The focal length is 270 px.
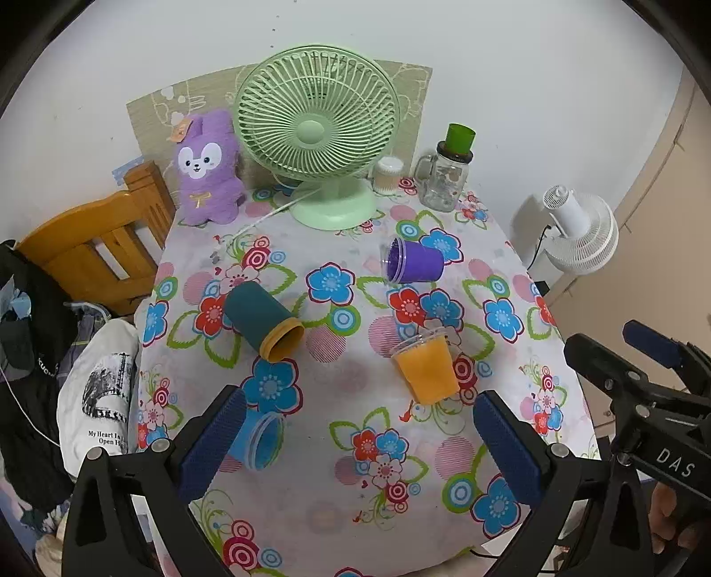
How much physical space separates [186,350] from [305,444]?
221 millimetres

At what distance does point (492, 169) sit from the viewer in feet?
2.031

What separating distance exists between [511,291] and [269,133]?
0.467m

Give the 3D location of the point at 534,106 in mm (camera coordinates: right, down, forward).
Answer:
(448, -514, 436)

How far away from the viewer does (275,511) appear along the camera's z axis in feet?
0.822

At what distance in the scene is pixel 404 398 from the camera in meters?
0.339

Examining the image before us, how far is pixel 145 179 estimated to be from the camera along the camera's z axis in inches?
14.77

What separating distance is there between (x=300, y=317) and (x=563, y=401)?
452 mm

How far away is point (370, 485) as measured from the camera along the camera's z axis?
27.9 cm

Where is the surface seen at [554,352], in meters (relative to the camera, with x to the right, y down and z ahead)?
(0.348, 0.076, 0.387)

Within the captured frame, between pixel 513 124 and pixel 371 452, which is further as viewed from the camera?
pixel 513 124

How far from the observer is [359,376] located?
0.351 metres

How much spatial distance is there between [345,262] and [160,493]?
42.1 cm

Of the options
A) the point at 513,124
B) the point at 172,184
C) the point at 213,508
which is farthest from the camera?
the point at 513,124

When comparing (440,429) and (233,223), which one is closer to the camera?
(440,429)

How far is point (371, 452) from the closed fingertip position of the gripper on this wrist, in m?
0.221

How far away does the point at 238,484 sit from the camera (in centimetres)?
26.2

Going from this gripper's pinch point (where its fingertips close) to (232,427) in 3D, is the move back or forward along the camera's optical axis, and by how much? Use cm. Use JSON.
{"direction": "back", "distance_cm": 3.4}

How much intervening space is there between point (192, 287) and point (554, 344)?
0.640 meters

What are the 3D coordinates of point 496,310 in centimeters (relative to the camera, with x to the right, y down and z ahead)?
(23.5, 0.2, 42.1)

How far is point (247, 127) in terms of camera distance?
0.279 m

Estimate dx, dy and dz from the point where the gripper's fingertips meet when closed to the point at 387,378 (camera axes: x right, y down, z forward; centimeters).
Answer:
(4.0, 5.8, 22.1)

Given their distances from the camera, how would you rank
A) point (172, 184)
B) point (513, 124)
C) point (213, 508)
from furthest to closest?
1. point (513, 124)
2. point (172, 184)
3. point (213, 508)

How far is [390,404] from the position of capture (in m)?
0.334

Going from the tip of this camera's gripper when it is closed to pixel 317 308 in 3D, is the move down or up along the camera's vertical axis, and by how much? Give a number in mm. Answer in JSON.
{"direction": "up", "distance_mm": 36}

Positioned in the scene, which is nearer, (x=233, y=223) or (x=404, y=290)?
(x=404, y=290)

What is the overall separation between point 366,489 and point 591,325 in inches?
55.77
